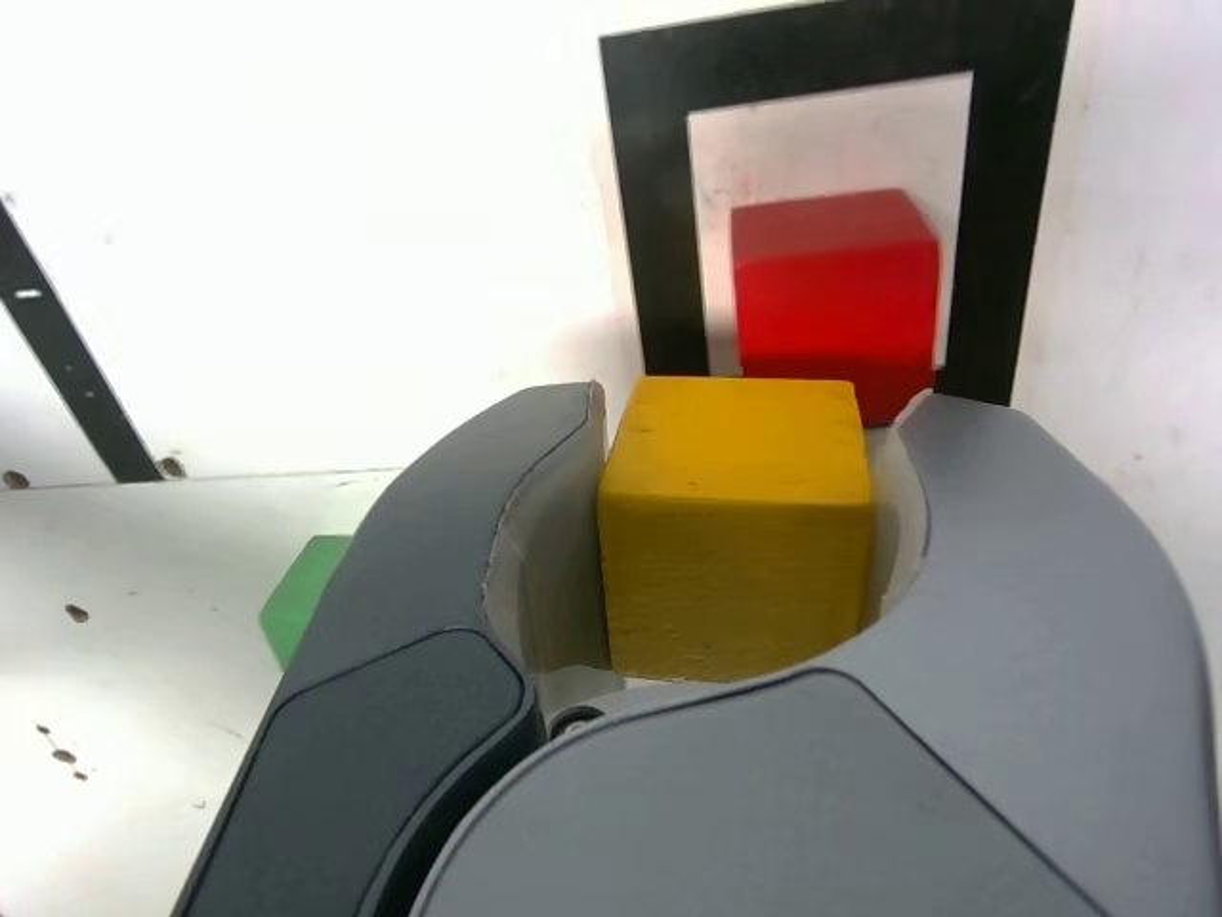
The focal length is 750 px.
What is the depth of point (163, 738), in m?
0.34
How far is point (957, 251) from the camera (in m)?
0.18
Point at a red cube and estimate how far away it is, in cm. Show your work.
Location: (841, 297)
Opposite edges: (733, 312), (941, 305)
Span in the image = sqrt((941 - 733)**2 + (312 - 305)**2) = 208 px
Real span ~ 4.0 cm
Distance from the camera = focal length * real span / span in the image = 750 * 4.0 / 208 = 14.4 cm
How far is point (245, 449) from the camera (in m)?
0.24
